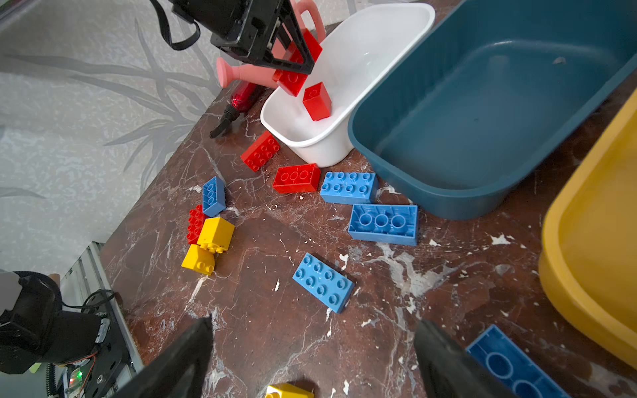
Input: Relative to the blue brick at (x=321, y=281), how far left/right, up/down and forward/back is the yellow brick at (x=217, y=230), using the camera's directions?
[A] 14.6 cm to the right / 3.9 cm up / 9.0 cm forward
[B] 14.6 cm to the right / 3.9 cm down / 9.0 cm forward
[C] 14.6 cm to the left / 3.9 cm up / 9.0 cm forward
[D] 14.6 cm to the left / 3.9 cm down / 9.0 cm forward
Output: C
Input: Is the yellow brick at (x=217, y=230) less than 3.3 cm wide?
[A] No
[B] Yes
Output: A
